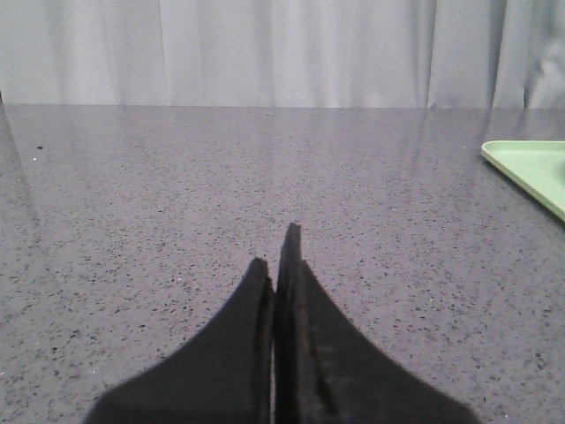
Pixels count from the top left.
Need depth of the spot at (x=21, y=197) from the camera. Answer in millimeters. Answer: 392
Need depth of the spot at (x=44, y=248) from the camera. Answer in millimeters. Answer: 308
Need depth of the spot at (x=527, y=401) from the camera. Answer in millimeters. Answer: 189
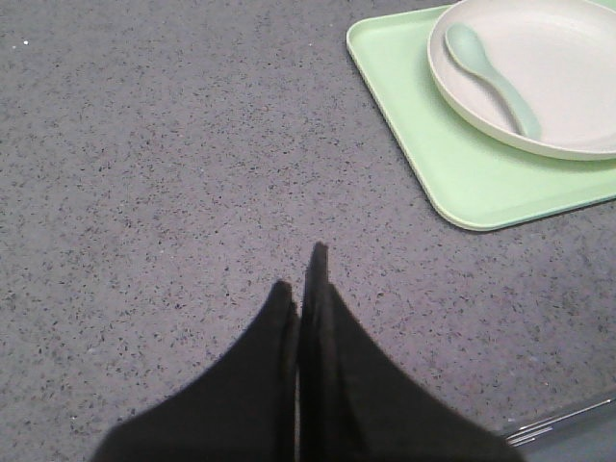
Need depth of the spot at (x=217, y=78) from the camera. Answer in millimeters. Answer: 450
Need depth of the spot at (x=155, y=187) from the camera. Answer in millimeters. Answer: 374
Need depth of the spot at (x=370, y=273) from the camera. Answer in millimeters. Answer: 330
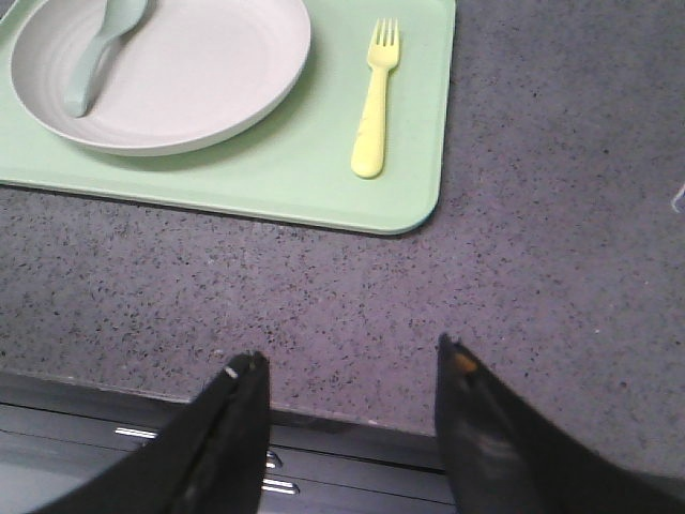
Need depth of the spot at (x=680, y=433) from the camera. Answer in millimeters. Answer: 281
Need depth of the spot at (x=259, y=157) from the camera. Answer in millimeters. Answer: 381
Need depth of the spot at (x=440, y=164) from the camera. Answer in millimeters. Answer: 364
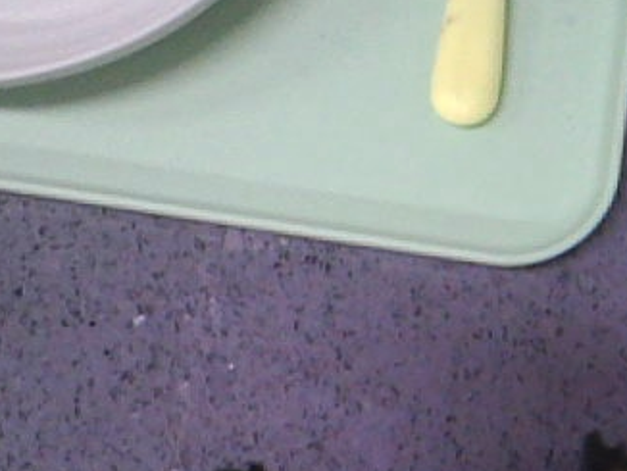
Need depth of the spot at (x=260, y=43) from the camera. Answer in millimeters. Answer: 324
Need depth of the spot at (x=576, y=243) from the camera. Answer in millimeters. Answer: 292
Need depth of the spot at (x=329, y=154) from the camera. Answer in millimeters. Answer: 310
